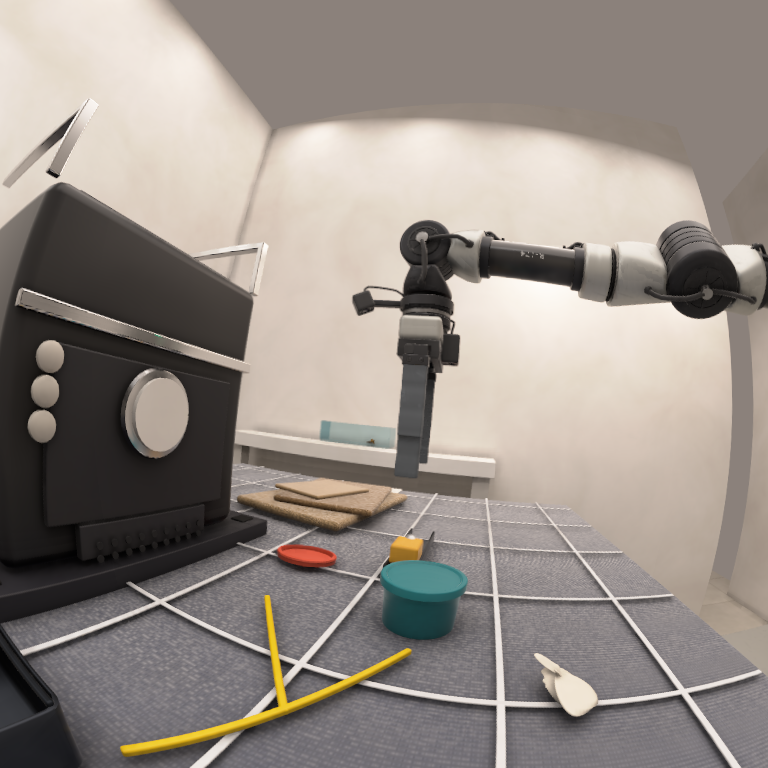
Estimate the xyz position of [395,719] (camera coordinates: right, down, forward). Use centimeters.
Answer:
(0.8, 21.9, 17.3)

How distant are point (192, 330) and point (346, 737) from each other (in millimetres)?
433

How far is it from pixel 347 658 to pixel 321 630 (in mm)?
49

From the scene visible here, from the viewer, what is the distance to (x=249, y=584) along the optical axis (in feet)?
1.164

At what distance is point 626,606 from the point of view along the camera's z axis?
1.043 feet

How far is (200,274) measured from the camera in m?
0.409

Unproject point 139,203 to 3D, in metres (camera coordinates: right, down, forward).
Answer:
(-0.916, -0.676, 1.067)

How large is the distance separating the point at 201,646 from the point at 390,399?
1.199 metres

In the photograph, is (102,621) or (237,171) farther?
(237,171)

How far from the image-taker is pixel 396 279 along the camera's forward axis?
145.5cm

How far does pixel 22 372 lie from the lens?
19.9 cm

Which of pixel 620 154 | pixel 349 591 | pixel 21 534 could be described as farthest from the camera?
pixel 620 154

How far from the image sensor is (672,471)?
3.553 feet

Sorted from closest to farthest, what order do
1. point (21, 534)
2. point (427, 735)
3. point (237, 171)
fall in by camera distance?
point (427, 735)
point (21, 534)
point (237, 171)

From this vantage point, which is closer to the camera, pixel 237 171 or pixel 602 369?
pixel 602 369

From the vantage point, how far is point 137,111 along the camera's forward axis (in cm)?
91.5

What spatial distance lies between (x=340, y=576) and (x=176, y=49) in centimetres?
195.3

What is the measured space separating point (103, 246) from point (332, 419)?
121.1 cm

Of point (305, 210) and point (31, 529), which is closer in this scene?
point (31, 529)

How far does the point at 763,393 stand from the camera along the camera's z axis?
52.21 inches

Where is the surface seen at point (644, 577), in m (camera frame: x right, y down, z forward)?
(0.377, 0.280, 0.394)

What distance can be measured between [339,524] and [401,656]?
1.205 feet

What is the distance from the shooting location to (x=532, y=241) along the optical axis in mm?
1334
